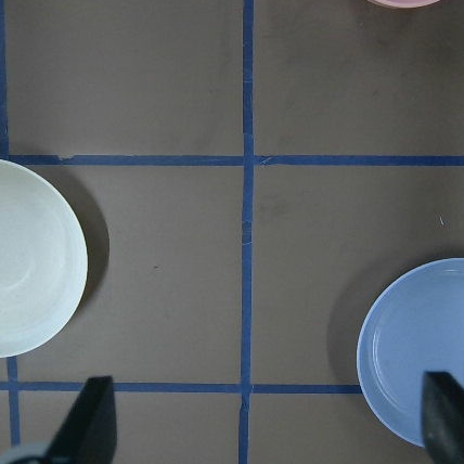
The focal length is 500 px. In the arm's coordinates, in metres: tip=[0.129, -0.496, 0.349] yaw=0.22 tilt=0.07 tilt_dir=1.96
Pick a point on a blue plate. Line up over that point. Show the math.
Blue plate: pixel (462, 317)
Spot straight below the gripper: (245, 244)
Offset right in the image: about 0.221 m
Offset up in the image: about -0.079 m
Image right, in the arm's axes = (cos(yaw), sin(yaw)) = (cos(0.22), sin(0.22)) = (0.976, 0.218)
Image up, in the arm's axes = (-sin(yaw), cos(yaw)) = (-0.218, 0.976)
Move = offset right * image right + offset up * image up = 0.221 * (0.976, 0.218) + (-0.079) * (-0.218, 0.976) = (0.233, -0.029) m
Goal = tip + move = (0.129, -0.496) + (0.233, -0.029) = (0.362, -0.525) m
Distance to move = sqrt(0.233^2 + (-0.029)^2) = 0.235 m
Lined up already (within 0.02 m)? 0.235 >= 0.02, so no
